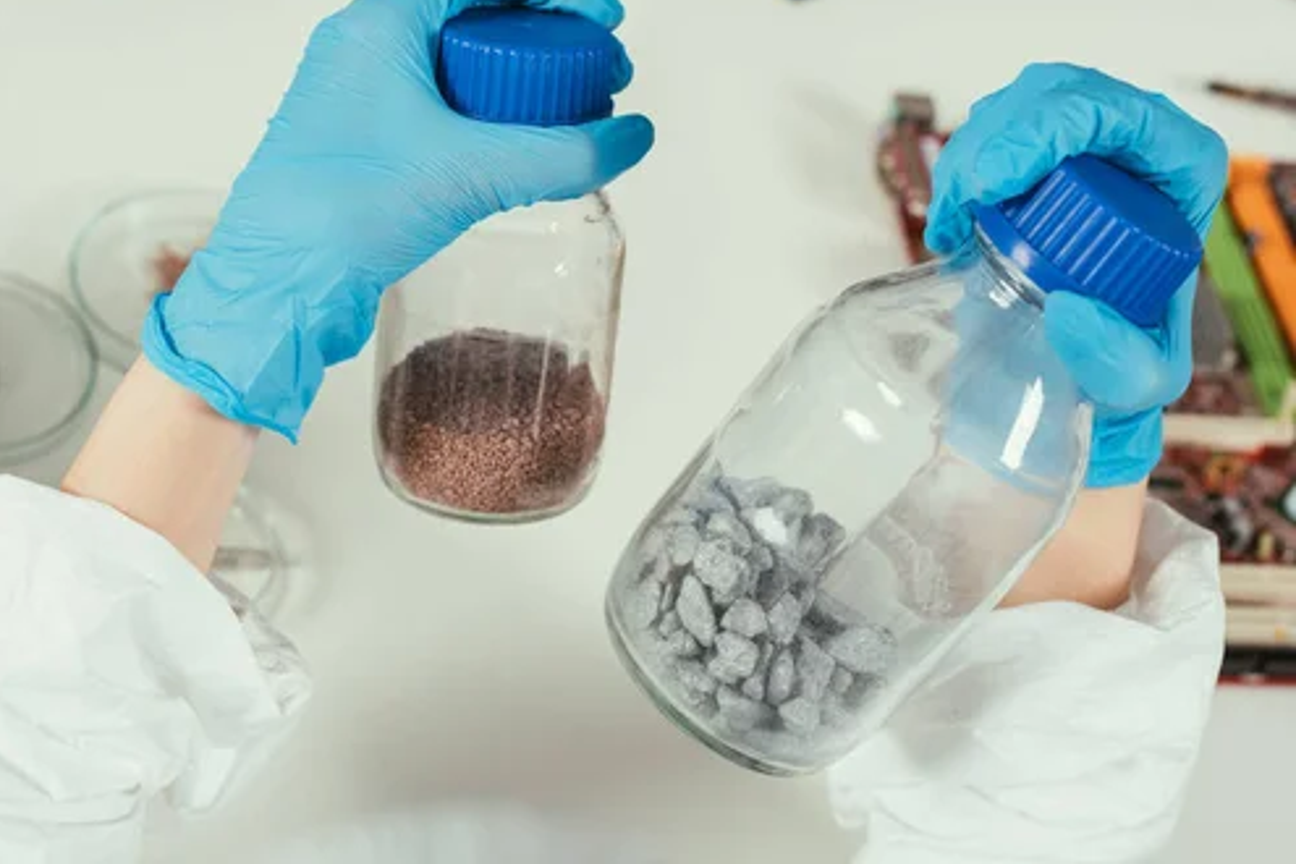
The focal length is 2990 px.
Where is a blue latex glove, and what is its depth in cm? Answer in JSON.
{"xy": [375, 181], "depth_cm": 82.8}
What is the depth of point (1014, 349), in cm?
83.9
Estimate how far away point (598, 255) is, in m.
0.96
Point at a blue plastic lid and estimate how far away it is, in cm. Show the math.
Pixel: (1098, 236)
Endpoints: (975, 208), (1195, 268)
Size in the image = sqrt((1195 - 975)^2 + (268 - 208)^2) = 228 px
Real size ≈ 6.0 cm
Depth = focal length * real size / size in the image = 2990 * 6.0 / 228 = 78.7 cm
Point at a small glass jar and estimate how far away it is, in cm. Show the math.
Pixel: (886, 477)
Endpoints: (676, 723), (1142, 184)
Size in the image = sqrt((1142 - 676)^2 + (723 - 184)^2) = 713 px
Real size ≈ 20.6 cm
Depth = focal length * real size / size in the image = 2990 * 20.6 / 713 = 86.4 cm
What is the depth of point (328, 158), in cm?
83.6
